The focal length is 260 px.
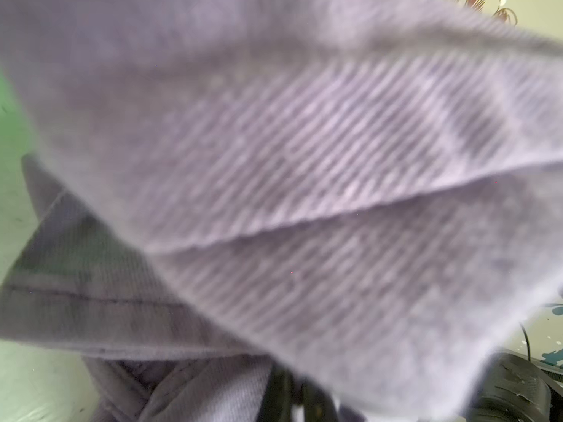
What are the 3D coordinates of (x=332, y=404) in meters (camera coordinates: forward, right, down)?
(0.067, 0.014, 0.048)

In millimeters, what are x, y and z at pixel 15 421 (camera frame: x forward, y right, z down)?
(124, -122, 91)

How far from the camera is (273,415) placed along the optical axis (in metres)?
0.064

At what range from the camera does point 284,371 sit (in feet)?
0.259

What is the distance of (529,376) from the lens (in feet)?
0.927

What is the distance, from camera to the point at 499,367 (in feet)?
0.971

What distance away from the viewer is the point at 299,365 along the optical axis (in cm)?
4.8

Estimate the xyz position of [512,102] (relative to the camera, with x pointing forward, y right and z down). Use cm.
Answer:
(4.6, 4.4, -1.9)

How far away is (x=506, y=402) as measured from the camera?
0.874 feet

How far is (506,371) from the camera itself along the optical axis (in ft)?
0.948

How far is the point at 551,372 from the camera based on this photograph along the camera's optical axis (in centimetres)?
51.4

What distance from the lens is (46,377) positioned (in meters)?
0.130
